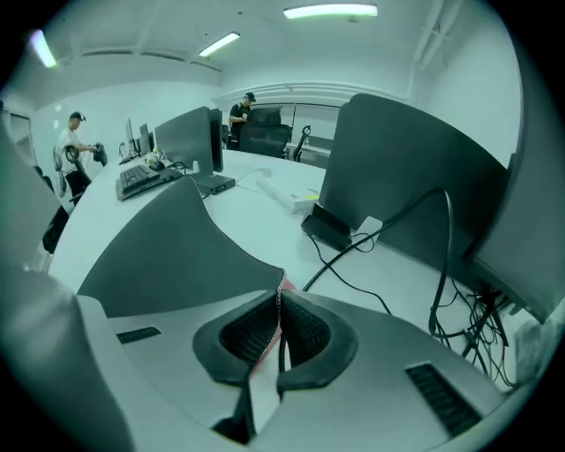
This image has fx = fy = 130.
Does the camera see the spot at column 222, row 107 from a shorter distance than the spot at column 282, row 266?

No

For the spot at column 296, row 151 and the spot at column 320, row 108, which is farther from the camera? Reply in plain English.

As for the spot at column 296, row 151 and the spot at column 320, row 108, the farther away is the spot at column 320, row 108.

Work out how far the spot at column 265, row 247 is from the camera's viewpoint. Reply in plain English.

The spot at column 265, row 247 is at a depth of 213 mm.

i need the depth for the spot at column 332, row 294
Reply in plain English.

The spot at column 332, row 294 appears at a camera distance of 155 mm.

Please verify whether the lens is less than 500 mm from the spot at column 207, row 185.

Yes

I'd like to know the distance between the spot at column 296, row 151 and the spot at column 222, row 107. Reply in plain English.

The vector from the spot at column 296, row 151 to the spot at column 222, row 107 has a length of 3665 mm.

